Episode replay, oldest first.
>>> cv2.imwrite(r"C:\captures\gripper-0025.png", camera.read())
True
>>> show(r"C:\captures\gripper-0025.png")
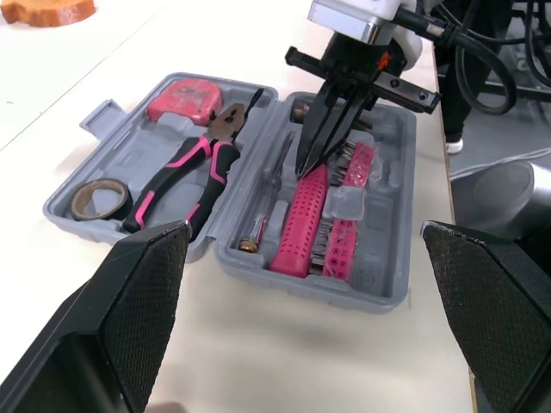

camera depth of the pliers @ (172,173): 0.263 meters
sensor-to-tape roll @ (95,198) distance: 0.253 meters
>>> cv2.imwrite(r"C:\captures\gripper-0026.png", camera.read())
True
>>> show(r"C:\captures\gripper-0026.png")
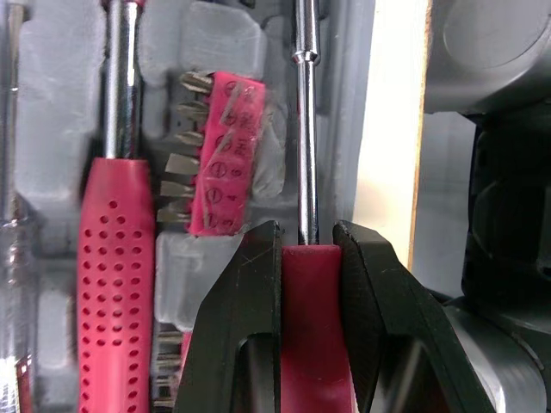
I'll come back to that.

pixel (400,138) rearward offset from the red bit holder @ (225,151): 0.030 meters
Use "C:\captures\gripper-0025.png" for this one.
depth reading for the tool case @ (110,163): 0.277 meters
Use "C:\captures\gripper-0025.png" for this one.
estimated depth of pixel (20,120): 0.329 meters
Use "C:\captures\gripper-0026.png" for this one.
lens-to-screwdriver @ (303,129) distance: 0.102 meters
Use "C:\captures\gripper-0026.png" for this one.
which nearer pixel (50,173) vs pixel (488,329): pixel (50,173)
